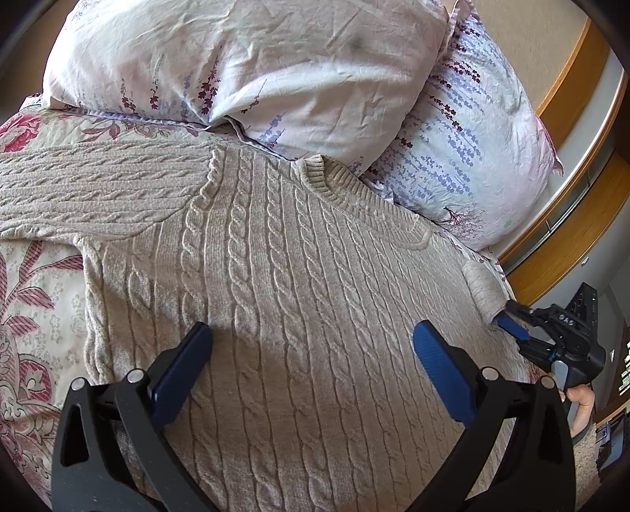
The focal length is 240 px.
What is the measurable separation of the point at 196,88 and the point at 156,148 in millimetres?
76

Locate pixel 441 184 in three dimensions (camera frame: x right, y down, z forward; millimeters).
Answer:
(202, -115, 334)

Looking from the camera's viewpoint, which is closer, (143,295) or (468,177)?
(143,295)

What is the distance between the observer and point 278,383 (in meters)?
0.108

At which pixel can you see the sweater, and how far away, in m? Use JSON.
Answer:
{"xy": [276, 276], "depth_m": 0.154}

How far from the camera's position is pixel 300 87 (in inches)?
7.61

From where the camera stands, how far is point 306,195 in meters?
0.242

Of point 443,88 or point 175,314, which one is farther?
point 443,88

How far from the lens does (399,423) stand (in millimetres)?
122

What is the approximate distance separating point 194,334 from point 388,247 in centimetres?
22.1

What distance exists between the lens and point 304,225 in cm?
20.9

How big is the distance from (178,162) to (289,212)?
11.2 cm

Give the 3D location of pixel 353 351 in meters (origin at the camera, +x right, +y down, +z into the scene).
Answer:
(0.025, 0.060, 0.144)

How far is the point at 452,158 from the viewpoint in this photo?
0.302 meters

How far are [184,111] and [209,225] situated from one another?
16.6 cm

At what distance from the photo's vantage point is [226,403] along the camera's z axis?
0.292 ft

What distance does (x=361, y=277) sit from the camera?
202mm

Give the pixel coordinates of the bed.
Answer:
(36, 307)

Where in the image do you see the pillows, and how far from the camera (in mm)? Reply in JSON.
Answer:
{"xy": [276, 67], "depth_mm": 181}

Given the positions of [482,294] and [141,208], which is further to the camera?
[482,294]
